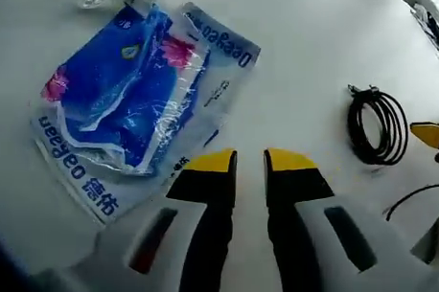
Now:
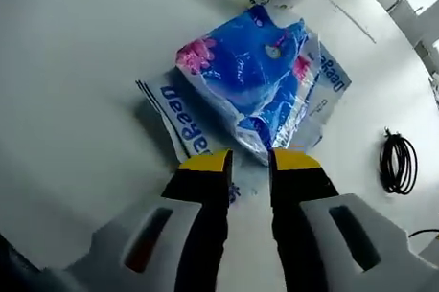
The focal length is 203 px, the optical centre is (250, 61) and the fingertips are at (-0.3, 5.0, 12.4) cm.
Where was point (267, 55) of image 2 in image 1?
[123, 57]
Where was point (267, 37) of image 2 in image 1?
[129, 37]
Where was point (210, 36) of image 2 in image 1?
[68, 61]
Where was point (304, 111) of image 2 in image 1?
[187, 104]
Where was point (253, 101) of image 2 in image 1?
[92, 115]
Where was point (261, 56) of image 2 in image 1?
[115, 61]
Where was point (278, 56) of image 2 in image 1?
[136, 53]
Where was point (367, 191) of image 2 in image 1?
[339, 171]
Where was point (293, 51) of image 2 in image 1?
[147, 42]
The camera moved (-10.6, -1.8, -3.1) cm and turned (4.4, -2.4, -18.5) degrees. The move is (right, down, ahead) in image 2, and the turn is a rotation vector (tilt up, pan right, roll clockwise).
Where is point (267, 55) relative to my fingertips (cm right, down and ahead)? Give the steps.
Same point in image 1: (123, 57)
Lens distortion: too large to triangulate
Depth ≈ 17.2 cm
Right of the camera = (x - centre x) * depth / focal length = (267 - 250) * 17.2 / 203 = 1.4 cm
Down from the camera = (y - centre y) * depth / focal length = (55 - 61) * 17.2 / 203 = -0.5 cm
From the fingertips = (right, down, depth) - fingertips = (1.4, -0.5, 17.2) - (-0.3, 5.0, 12.4) = (1.7, -5.5, 4.8) cm
Between the fingers? no
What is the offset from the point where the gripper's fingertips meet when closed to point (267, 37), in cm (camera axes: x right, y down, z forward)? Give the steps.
Same point in image 1: (129, 37)
Lens distortion: too large to triangulate
Depth ≈ 18.9 cm
Right of the camera = (x - centre x) * depth / focal length = (267 - 250) * 18.9 / 203 = 1.6 cm
Down from the camera = (y - centre y) * depth / focal length = (37 - 61) * 18.9 / 203 = -2.2 cm
From the fingertips = (right, down, depth) - fingertips = (1.6, -2.2, 18.9) - (-0.3, 5.0, 12.4) = (1.9, -7.2, 6.5) cm
Between the fingers? no
